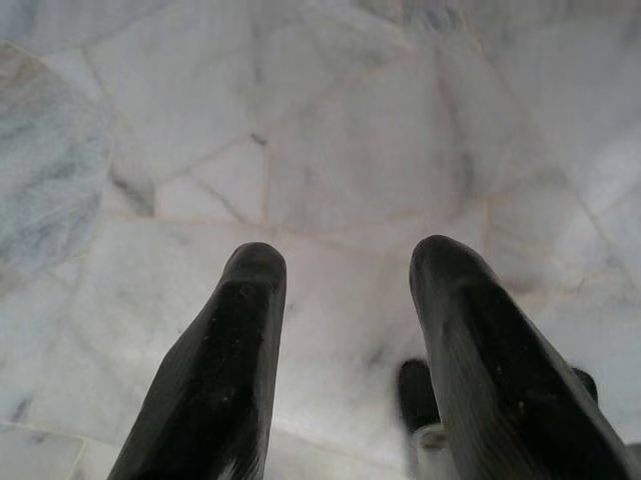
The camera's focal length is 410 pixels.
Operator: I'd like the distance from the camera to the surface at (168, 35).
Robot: approximately 31.9 inches
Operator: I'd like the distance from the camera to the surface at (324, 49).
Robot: approximately 29.8 inches
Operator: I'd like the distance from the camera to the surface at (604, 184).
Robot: approximately 27.5 inches
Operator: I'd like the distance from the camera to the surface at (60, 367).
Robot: approximately 26.9 inches
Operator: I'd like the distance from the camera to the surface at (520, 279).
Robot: approximately 26.5 inches
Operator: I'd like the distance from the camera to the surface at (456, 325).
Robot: approximately 2.8 inches
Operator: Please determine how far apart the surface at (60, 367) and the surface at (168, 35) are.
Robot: approximately 25.7 inches
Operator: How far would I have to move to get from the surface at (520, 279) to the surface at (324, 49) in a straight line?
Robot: approximately 21.2 inches
